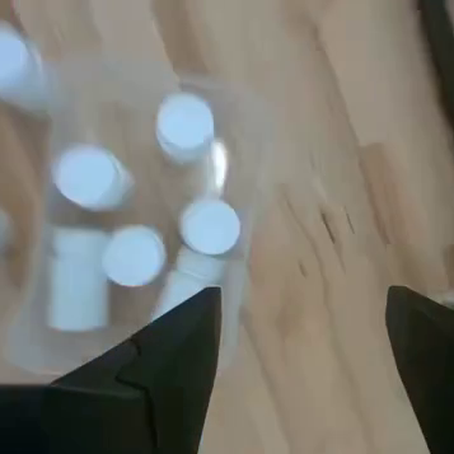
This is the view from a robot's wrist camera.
Q1. Give me the depth of the white cap @ (x=135, y=248).
A1. Roughly 0.259 m.

Q2. Horizontally speaking, is the white cap @ (x=135, y=248) right of the tool tip?
A2. No.

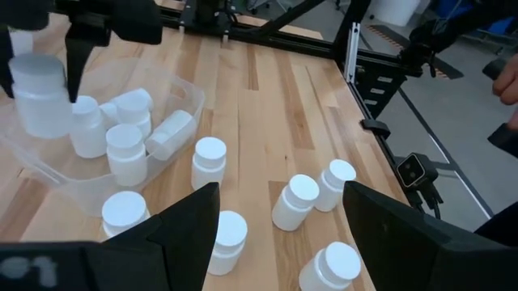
Q3. Give me the depth of the cap @ (x=36, y=68).
A3. Roughly 0.215 m.

Q4. Horizontally speaking, is the cap @ (x=36, y=68) right of the tool tip?
A4. No.

